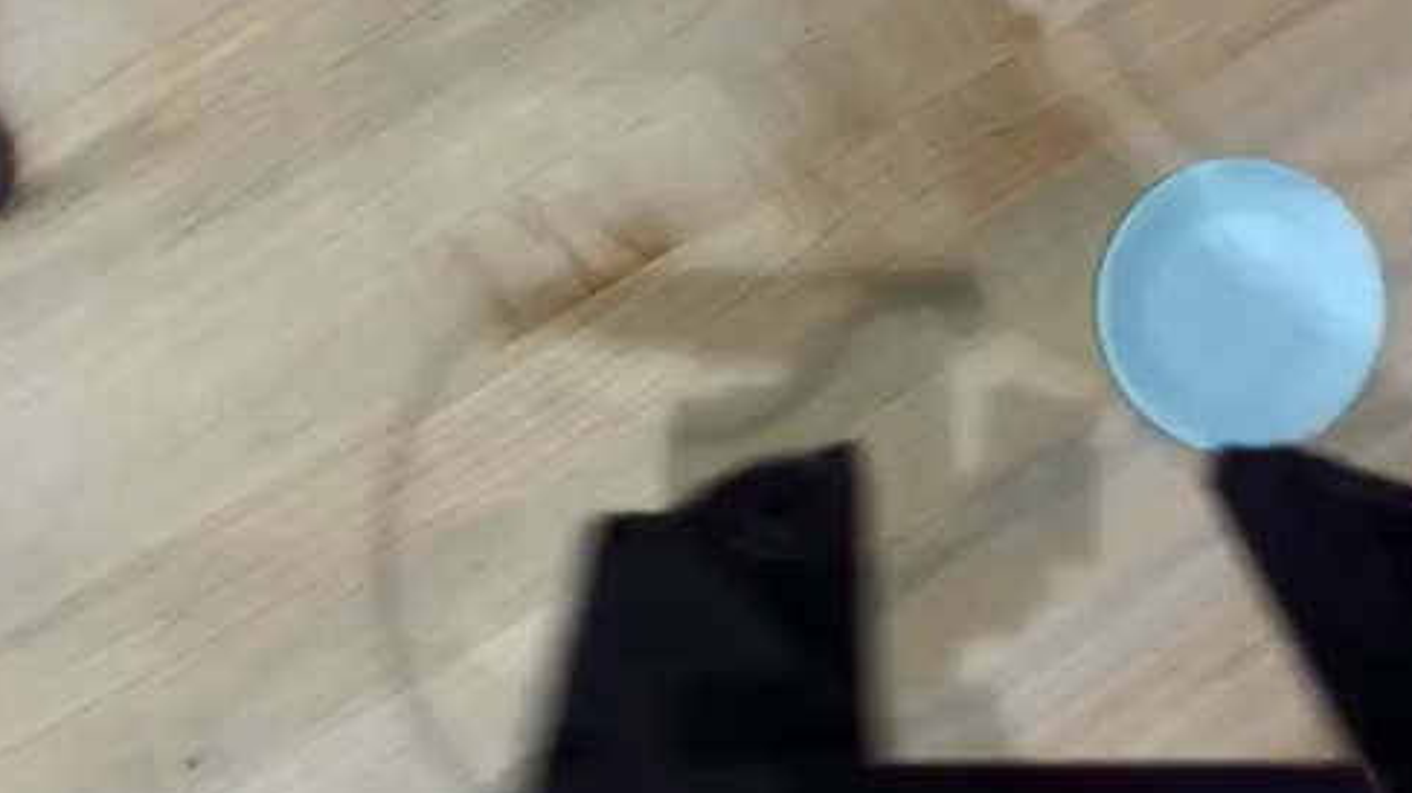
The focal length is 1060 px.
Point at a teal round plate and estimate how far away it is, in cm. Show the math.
Location: (1242, 289)
Edge pixels: (1100, 310), (1384, 295)
Span in pixels = √((1384 − 1100)² + (310 − 295)²) = 284 px
Actual span ≈ 11.4 cm
Distance from the camera = focal length × actual span ÷ span in pixels = 1060 × 11.4 ÷ 284 = 42.5 cm
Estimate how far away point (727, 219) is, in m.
0.401
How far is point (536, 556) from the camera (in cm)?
39.6
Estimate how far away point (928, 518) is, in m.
0.408
